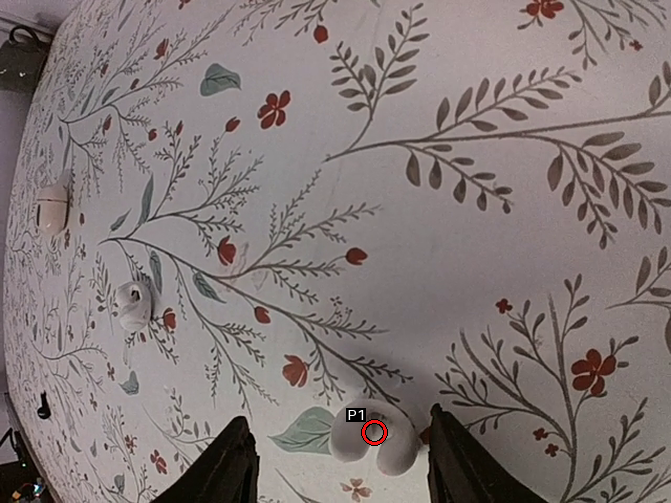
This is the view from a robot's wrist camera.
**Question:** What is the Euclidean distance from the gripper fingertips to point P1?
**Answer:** 0.7 inches

